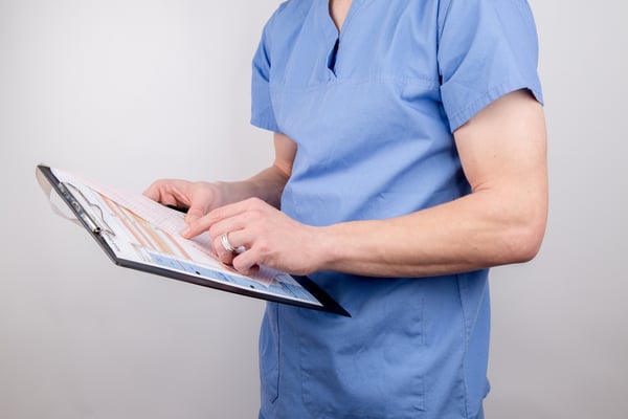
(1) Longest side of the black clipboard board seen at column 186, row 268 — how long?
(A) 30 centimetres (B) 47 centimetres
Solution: (A) 30 centimetres
